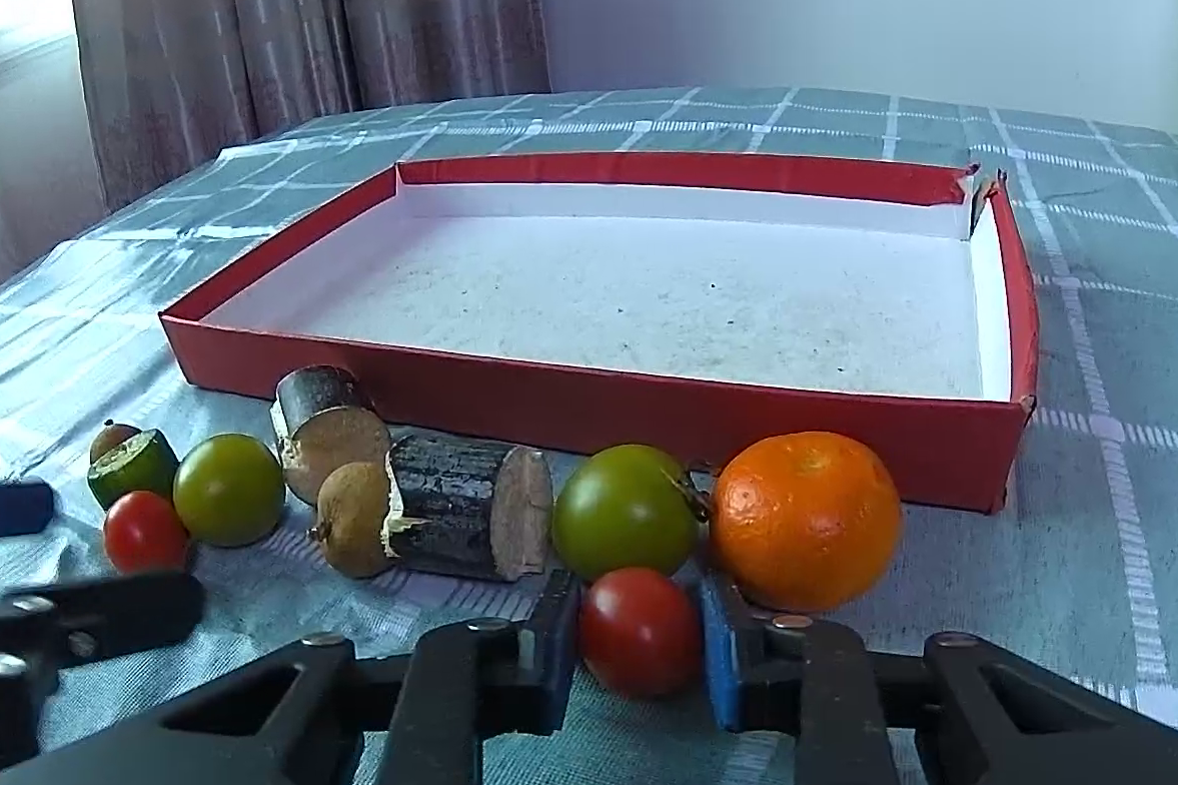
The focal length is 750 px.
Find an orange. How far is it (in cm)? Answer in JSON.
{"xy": [804, 509], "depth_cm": 15.7}
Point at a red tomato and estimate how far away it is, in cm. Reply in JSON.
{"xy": [637, 617], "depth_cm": 14.2}
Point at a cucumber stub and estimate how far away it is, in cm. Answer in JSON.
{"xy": [142, 463], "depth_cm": 19.7}
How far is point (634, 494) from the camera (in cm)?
16.6
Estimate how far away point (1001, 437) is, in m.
0.17
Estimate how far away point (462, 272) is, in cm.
33.9
